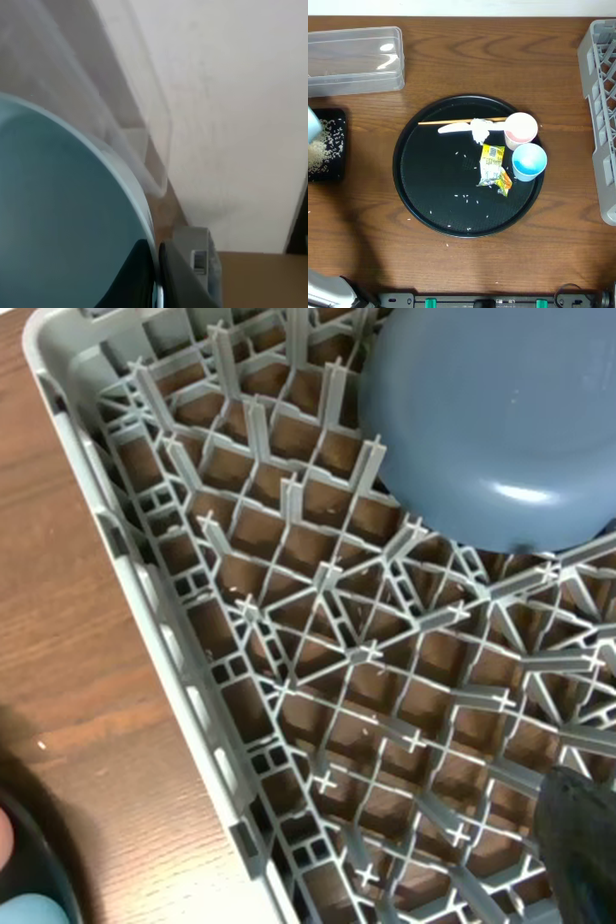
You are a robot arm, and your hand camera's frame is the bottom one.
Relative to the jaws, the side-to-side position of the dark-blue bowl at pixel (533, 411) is 15.0 centimeters right.
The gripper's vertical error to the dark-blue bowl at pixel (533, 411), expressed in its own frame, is 4.6 centimeters up.
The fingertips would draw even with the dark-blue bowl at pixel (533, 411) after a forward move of 24.8 centimeters.
